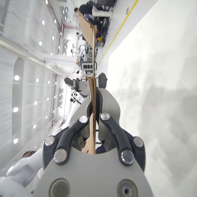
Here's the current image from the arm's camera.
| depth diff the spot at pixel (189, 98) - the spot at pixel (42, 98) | -5.85 m |
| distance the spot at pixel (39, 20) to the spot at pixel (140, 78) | 6.48 m |
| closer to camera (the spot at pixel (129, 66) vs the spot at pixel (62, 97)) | The spot at pixel (129, 66) |
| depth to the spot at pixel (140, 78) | 0.28 m |
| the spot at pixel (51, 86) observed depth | 6.76 m |
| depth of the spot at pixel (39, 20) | 4.15 m |
